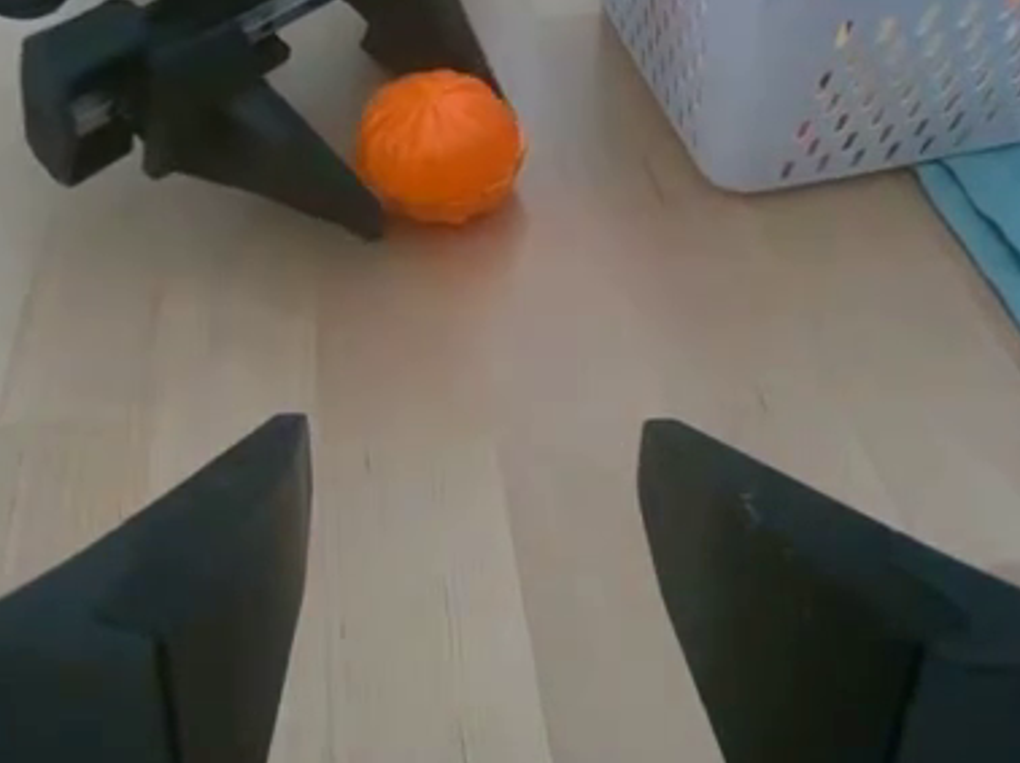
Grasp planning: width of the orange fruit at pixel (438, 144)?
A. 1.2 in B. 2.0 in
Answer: B
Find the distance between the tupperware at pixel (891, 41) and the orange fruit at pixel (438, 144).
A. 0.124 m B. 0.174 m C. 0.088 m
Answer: A
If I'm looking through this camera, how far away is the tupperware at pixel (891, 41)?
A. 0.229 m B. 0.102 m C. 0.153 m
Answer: A
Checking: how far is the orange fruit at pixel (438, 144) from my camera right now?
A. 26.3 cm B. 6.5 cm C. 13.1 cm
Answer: A
